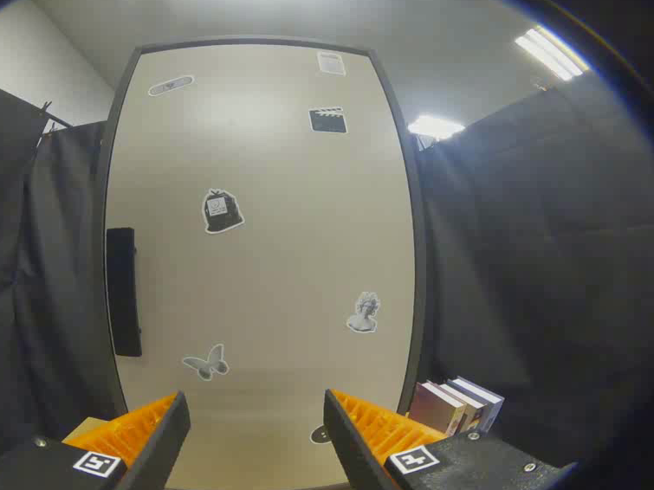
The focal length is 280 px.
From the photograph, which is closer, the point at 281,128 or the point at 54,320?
the point at 281,128

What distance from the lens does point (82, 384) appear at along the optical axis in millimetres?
555

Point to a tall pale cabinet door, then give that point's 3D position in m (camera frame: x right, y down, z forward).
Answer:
(262,264), at (-0.067, 0.023, 0.290)

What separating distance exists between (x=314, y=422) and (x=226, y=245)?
0.273 metres

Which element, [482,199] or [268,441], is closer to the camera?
[268,441]

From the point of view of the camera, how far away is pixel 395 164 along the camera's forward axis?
0.336 meters

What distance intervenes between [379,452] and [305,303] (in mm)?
229

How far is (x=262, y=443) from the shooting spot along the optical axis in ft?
0.890

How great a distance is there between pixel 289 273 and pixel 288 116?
8.38 inches

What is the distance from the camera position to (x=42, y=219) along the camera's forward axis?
1.962 feet

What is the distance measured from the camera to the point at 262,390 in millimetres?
279

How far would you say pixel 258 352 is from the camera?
28.2cm

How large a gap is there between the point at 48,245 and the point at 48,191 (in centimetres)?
23.5

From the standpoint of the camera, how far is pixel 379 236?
0.325 m

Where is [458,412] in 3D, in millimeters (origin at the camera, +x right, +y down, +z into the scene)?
(271, 334, 400)

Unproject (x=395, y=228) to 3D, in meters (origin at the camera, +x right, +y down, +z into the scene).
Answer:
(0.082, -0.023, 0.330)

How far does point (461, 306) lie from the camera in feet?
2.888
